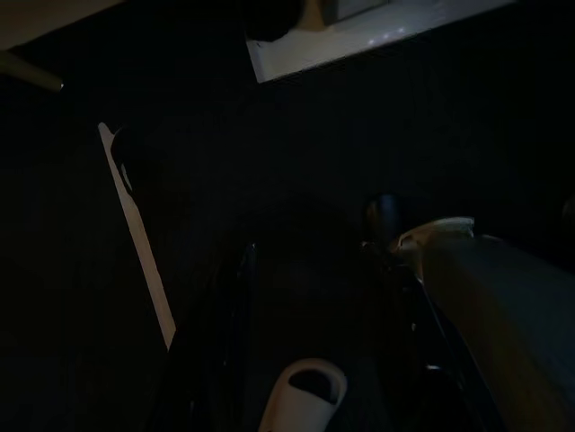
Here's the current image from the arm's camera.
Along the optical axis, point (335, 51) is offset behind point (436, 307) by 20 inches.
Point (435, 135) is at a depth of 23 inches.
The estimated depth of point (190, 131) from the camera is 25 inches.
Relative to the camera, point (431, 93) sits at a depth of 23 inches.
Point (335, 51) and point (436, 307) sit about 23 inches from each other.
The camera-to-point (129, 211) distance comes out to 26 inches.
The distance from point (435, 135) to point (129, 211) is 21 inches.
